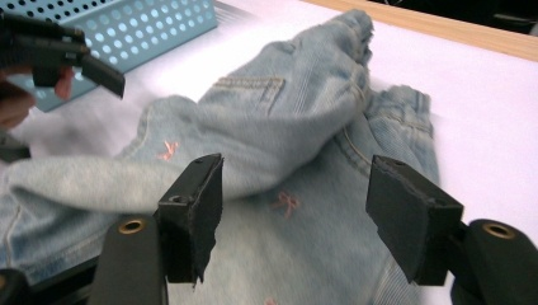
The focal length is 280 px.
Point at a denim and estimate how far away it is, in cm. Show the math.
Pixel: (296, 121)
Endpoints: (27, 160), (434, 156)
Span in pixels = sqrt((434 - 27)^2 + (160 - 156)^2) = 407 px
Actual span ≈ 27.0 cm
Depth = focal length * actual span / span in pixels = 280 * 27.0 / 407 = 18.6 cm
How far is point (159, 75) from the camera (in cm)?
35.9
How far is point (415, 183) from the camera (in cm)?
7.9
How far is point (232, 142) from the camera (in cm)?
17.9
